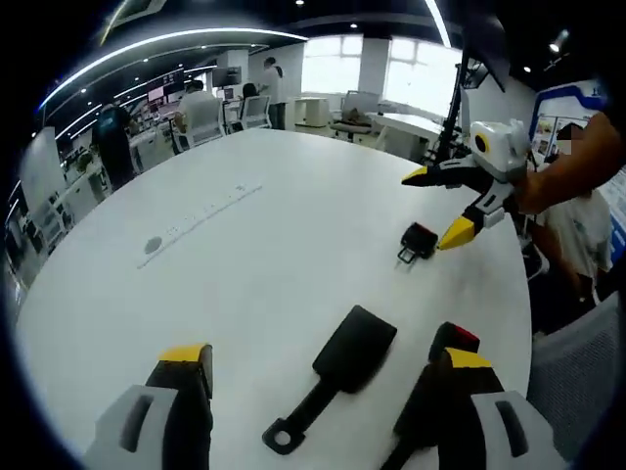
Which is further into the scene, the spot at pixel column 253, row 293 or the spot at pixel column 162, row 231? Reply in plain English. The more distant is the spot at pixel column 162, row 231.
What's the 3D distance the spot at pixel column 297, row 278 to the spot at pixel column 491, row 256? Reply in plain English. About 35.6cm apart.
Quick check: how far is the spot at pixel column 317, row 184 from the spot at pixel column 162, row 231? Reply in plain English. About 32.1cm.
